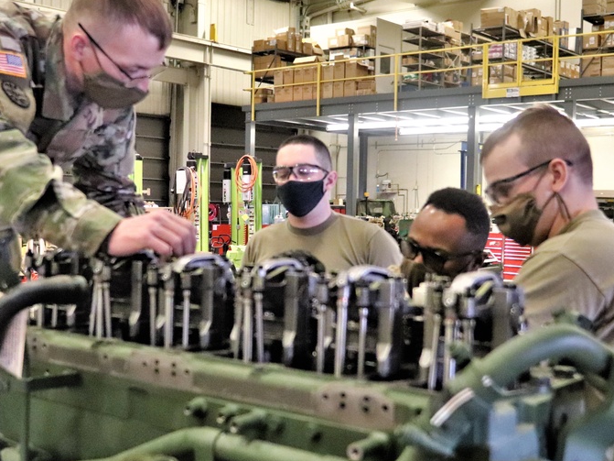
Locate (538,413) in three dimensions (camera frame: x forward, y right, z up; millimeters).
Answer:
(1162, 326, -259)

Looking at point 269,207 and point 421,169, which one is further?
point 421,169

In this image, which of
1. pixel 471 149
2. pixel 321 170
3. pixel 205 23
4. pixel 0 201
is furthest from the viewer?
pixel 205 23

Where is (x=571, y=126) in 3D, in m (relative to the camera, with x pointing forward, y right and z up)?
(2.16, 0.68, 0.27)

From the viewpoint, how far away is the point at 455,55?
14770 mm

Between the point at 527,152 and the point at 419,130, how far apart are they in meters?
14.7

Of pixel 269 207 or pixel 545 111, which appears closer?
pixel 545 111

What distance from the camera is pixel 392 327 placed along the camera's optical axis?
4.59 feet

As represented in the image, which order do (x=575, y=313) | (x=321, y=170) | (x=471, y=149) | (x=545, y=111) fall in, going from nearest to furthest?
1. (x=575, y=313)
2. (x=545, y=111)
3. (x=321, y=170)
4. (x=471, y=149)

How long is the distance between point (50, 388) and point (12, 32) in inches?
36.5

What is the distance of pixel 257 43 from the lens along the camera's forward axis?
48.6 ft

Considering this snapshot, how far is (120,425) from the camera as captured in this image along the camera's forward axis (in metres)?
1.63

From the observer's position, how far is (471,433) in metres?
1.08

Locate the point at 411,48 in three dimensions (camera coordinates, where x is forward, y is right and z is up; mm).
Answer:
(16128, 2024, 3552)

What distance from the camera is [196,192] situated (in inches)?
465

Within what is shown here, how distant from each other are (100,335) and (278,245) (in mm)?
1694

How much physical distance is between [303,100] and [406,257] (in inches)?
465

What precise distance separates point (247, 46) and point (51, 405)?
1654cm

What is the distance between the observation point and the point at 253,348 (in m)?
1.56

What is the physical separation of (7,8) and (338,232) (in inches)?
65.4

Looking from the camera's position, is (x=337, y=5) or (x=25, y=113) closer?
(x=25, y=113)

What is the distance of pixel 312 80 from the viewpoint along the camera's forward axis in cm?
1404

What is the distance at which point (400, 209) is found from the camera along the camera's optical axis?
19525 mm
